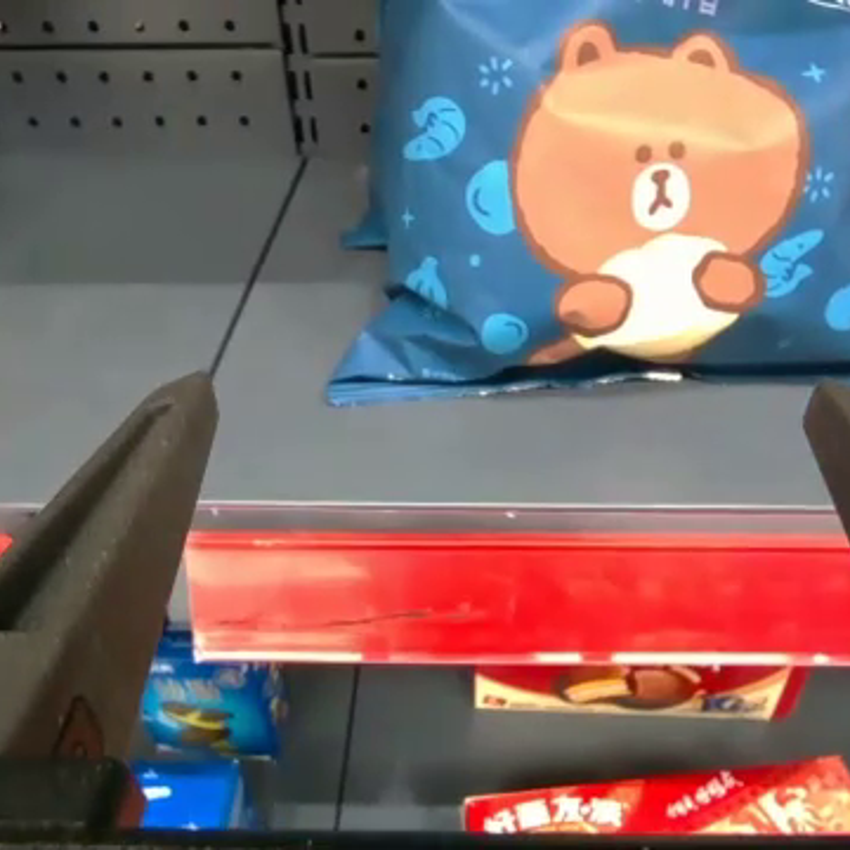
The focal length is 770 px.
Taking x to grow rightward, would the offset dx = x_centre - x_object for the bear be positive or negative?
Negative.
Would turning the camera right swing it toward or away from the blue bear-print bag at (x=624, y=216)?
Toward.
Tapping the bear on its right edge sends it which way, away from the centre or toward the centre of the image?
Toward the centre.
